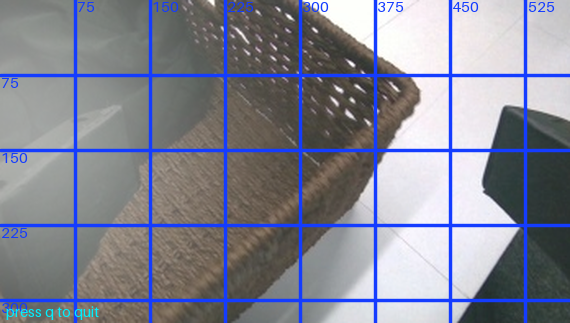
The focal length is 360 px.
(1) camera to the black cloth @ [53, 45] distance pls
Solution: 23.4 cm.
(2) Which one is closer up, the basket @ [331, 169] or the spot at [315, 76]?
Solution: The basket @ [331, 169].
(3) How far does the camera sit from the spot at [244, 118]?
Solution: 28.0 cm.
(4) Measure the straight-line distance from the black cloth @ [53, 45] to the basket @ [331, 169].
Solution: 21.6 cm.
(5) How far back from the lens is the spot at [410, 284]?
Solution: 23.3 cm.
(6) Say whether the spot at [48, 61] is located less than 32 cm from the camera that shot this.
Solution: Yes.
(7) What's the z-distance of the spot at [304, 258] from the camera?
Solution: 23.6 cm.
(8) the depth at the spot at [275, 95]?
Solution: 25.2 cm.
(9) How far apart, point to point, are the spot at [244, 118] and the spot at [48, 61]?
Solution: 13.7 cm.
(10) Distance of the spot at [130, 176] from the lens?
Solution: 8.4 cm.
